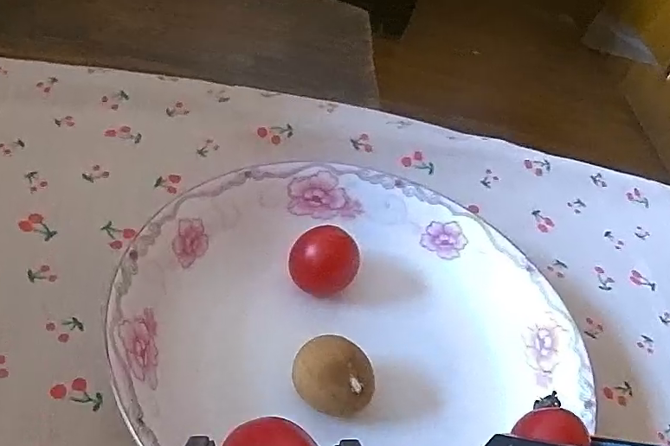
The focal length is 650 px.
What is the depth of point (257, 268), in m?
0.263
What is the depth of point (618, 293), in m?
0.316
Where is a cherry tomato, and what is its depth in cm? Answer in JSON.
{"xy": [550, 422], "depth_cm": 17.9}
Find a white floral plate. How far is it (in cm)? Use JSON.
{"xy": [463, 328], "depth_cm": 26.8}
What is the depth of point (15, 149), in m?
0.294
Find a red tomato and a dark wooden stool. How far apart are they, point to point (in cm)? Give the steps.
Red tomato: pixel (324, 262), depth: about 25.1 cm
Dark wooden stool: pixel (74, 12), depth: about 38.3 cm
Difference in the image plane: about 23.6 cm
Depth difference = 38.3 - 25.1 = 13.2 cm
Total distance = sqrt(difference in the image plane^2 + depth difference^2) = sqrt(23.6^2 + 13.2^2) = 27.0 cm
